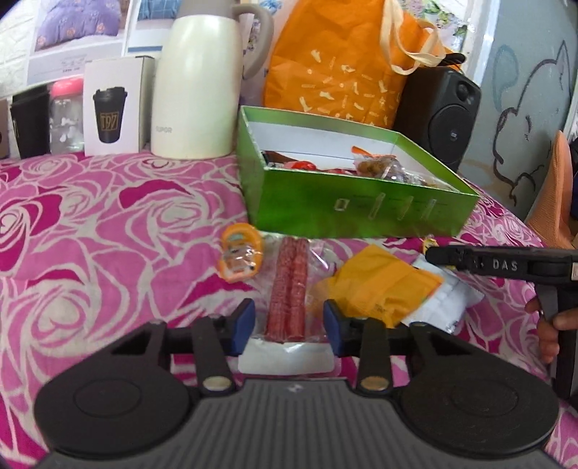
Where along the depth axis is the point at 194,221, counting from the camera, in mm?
218mm
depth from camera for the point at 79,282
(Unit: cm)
13.4cm
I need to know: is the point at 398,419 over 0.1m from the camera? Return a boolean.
false
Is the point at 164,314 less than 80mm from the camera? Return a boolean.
false
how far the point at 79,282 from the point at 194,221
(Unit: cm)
11.1cm
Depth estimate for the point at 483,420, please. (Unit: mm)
38mm
